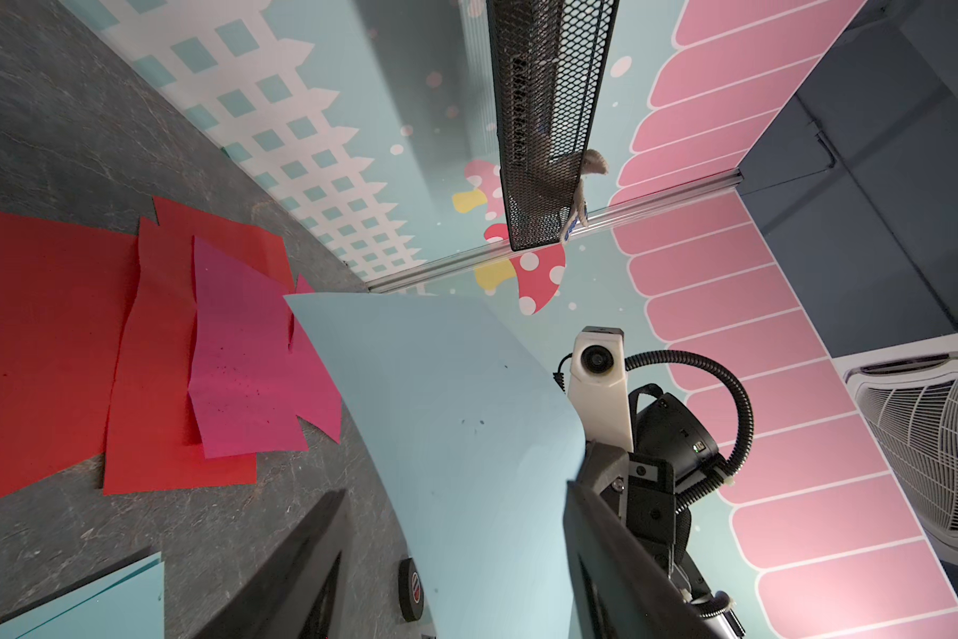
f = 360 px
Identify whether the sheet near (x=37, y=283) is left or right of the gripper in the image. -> Left
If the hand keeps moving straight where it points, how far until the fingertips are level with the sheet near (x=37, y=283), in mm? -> 142 millimetres
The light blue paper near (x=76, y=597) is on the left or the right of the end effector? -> Left
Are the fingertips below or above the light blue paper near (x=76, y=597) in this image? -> Above
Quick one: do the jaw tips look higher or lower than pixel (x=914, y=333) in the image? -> Lower
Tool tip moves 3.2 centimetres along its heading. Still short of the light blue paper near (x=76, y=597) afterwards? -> Yes
